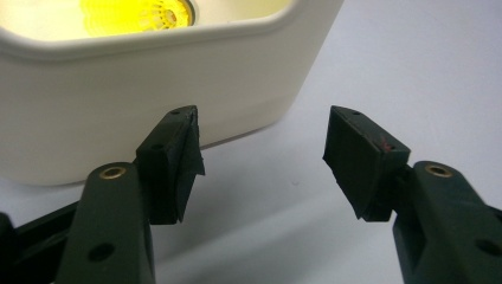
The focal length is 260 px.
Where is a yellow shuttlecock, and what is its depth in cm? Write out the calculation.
Position in the image: (114, 17)
Edge pixels: (84, 18), (193, 18)
Size in pixels = 193 − 84 = 109 px
Real size ≈ 8.7 cm
Distance from the camera = focal length × real size ÷ size in pixels = 260 × 8.7 ÷ 109 = 20.8 cm
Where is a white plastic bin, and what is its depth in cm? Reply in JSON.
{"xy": [91, 90], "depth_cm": 8.3}
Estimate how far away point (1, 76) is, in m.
0.067
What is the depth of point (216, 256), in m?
0.126
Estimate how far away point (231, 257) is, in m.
0.126
